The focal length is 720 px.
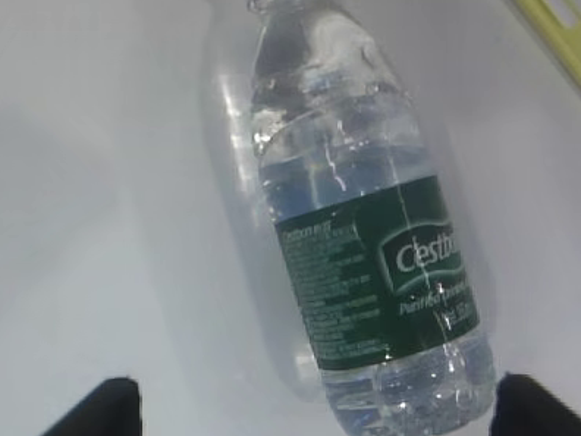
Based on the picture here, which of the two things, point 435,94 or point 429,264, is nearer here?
point 429,264

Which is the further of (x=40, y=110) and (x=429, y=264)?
(x=40, y=110)

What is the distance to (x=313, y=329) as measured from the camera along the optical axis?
0.244 m

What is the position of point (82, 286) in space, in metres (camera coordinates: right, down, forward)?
(-0.079, 0.026, 0.277)

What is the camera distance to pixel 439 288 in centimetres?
23.1

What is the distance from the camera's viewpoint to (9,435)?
0.898 feet

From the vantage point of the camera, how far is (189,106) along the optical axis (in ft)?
0.920

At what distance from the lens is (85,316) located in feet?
0.907

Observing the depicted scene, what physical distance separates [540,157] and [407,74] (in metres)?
0.063

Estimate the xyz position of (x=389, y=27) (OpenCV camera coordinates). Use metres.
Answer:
(0.039, -0.075, 0.286)

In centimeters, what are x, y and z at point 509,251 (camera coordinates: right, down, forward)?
(8.8, 1.4, 28.7)

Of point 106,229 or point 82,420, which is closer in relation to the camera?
point 82,420

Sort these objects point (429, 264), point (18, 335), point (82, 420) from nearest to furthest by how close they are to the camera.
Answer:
point (82, 420)
point (429, 264)
point (18, 335)

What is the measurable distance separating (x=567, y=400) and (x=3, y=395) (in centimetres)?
22.0

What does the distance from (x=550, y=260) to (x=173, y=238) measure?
0.150 metres

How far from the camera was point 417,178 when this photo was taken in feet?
0.768

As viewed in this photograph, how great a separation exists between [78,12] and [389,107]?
0.127 metres

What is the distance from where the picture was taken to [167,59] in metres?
0.280

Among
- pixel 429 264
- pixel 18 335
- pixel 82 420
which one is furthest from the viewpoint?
pixel 18 335

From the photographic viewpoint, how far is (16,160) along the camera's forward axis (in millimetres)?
276

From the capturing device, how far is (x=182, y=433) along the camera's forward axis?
0.278 metres

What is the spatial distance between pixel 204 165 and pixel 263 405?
9.7 centimetres

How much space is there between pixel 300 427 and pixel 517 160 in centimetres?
13.7
